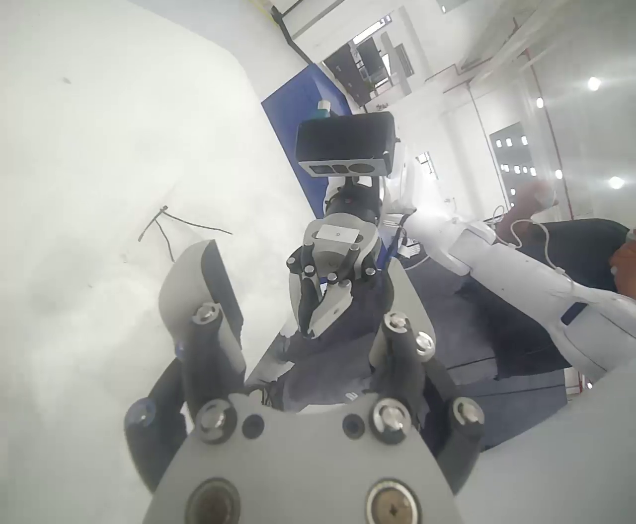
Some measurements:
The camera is 27.2 cm above the table.
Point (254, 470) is 22.4 cm above the table.
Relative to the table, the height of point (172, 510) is 21.2 cm.
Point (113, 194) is 0.0 cm above the table.
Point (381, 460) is 24.8 cm above the table.
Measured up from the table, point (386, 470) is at 24.8 cm.
